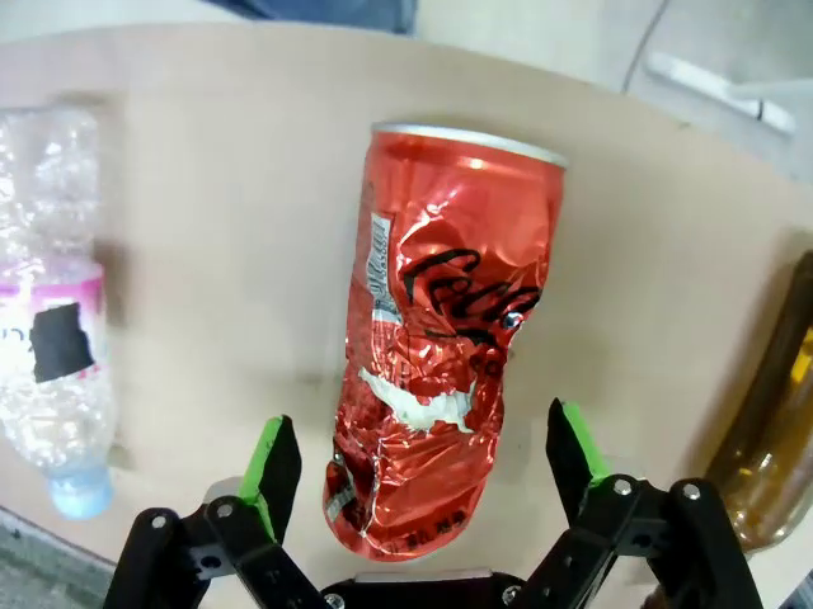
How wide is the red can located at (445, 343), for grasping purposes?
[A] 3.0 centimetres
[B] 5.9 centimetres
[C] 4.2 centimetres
[C] 4.2 centimetres
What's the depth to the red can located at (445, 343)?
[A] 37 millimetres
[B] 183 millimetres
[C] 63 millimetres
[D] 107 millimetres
[D] 107 millimetres
